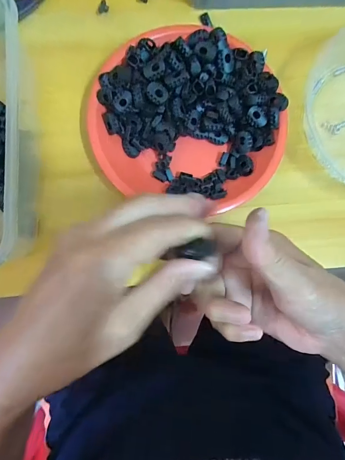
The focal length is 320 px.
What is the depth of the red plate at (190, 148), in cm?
32.5
